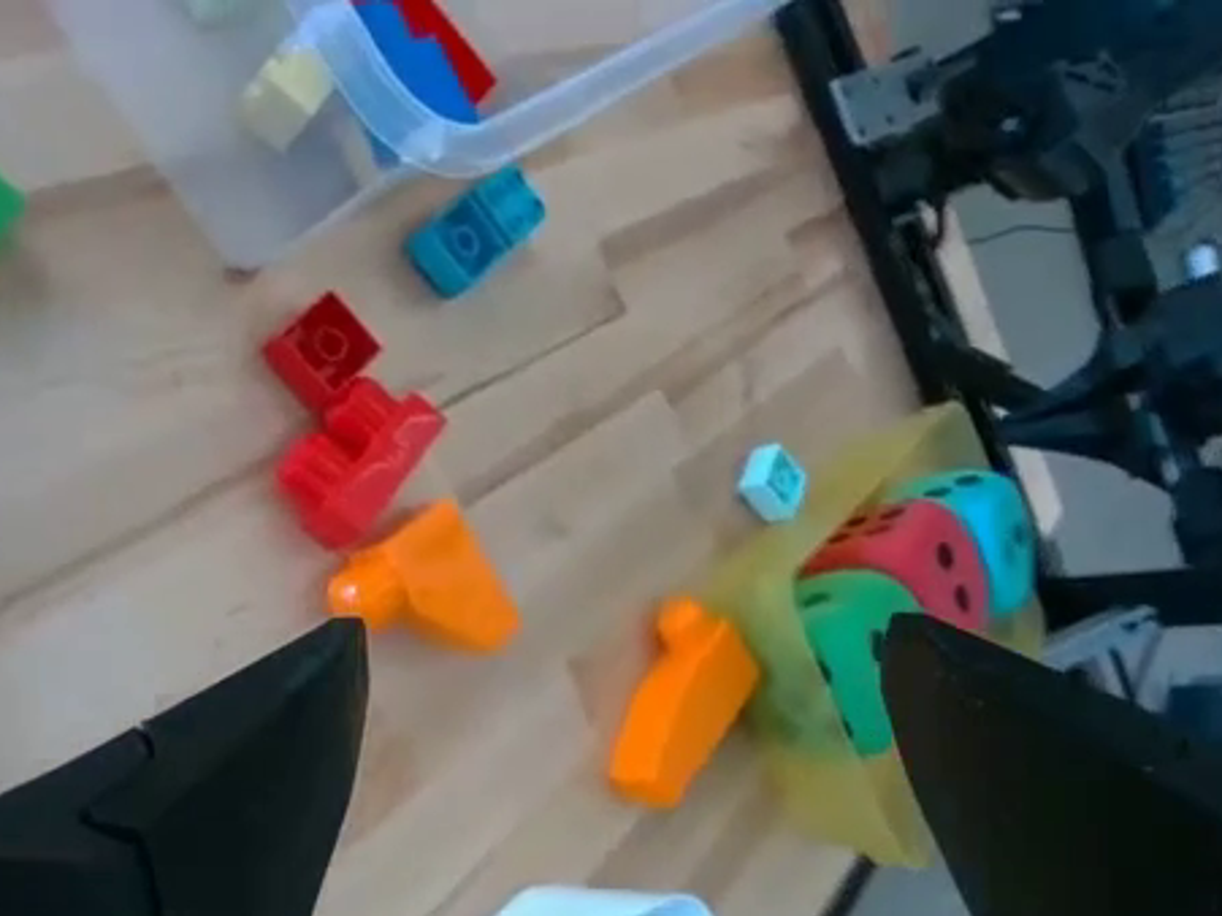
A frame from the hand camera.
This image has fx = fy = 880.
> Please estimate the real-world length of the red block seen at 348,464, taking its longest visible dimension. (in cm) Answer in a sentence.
The maximum extent of the red block seen at 348,464 is roughly 6.1 cm.
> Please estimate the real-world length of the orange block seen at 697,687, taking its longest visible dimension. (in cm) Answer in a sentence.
The maximum extent of the orange block seen at 697,687 is roughly 10.1 cm.
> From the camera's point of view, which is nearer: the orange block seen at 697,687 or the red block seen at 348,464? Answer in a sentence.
Of the orange block seen at 697,687 and the red block seen at 348,464, the one in front from the camera's view is the red block.
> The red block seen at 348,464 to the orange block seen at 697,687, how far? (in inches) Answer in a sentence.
The red block seen at 348,464 and the orange block seen at 697,687 sit about 8.1 in from each other.
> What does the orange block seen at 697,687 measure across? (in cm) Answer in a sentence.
To fit around the orange block seen at 697,687, the fingers should spread 4.9 cm.
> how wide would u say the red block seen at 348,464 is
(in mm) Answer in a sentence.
The red block seen at 348,464 measures 39 mm across.
